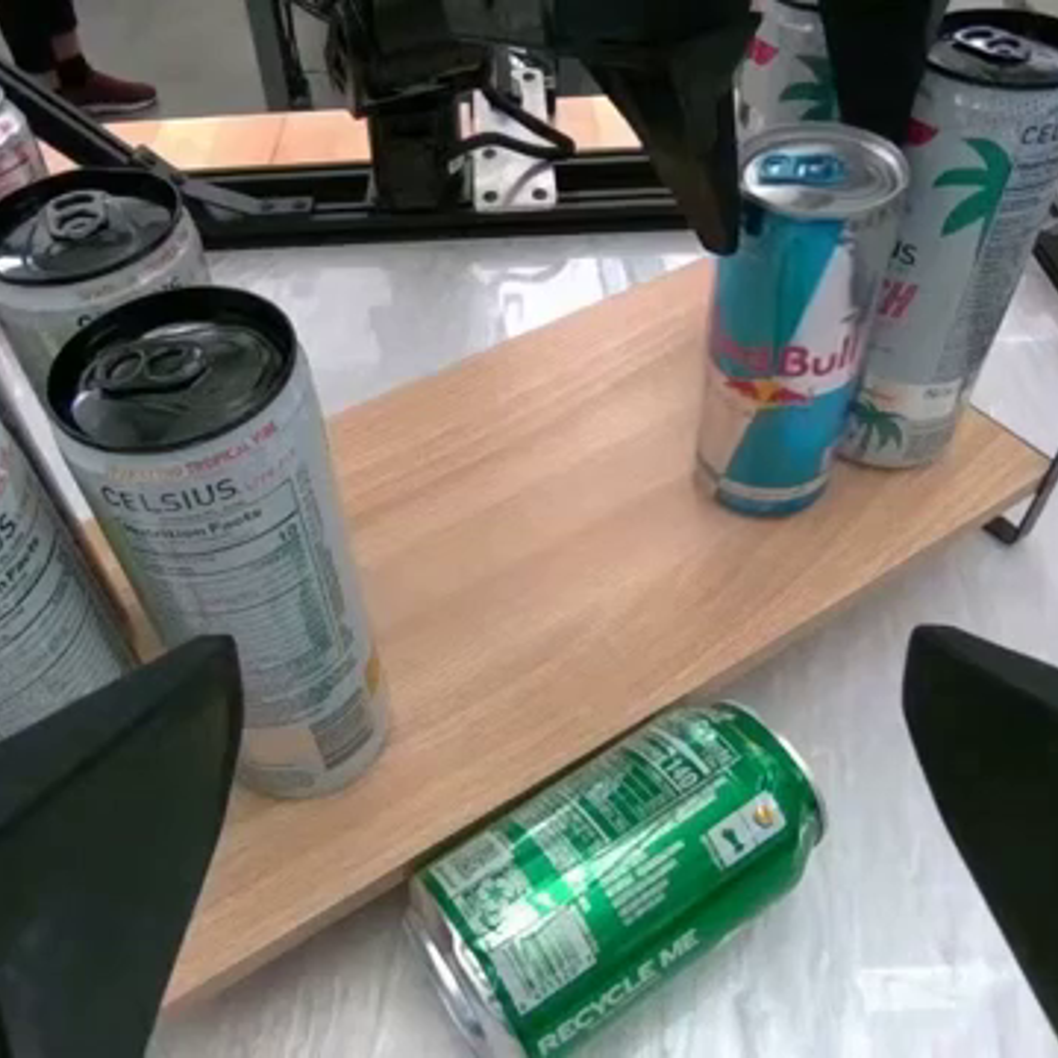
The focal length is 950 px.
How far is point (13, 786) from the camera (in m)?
0.067
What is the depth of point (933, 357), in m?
0.332
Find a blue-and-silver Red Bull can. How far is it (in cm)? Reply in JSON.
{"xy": [789, 336], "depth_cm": 29.6}
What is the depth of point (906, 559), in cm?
35.2
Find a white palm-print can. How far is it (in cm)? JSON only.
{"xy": [959, 239], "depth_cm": 29.6}
